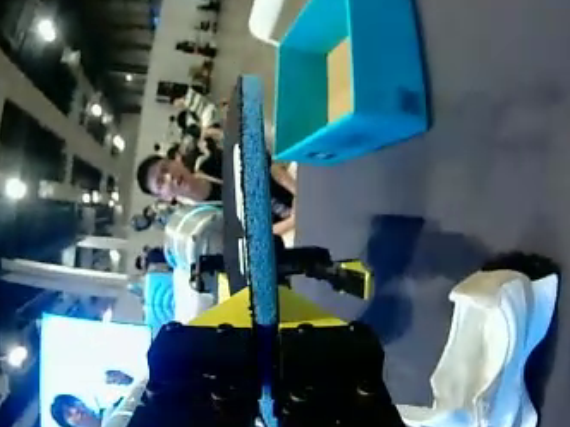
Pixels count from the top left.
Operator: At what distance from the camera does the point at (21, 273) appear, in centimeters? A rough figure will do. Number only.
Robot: 550
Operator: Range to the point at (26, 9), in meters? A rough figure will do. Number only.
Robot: 4.69
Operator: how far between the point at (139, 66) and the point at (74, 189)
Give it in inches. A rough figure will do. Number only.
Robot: 120
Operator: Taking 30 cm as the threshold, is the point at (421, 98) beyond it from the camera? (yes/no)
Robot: yes
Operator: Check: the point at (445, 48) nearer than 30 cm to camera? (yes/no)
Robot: no
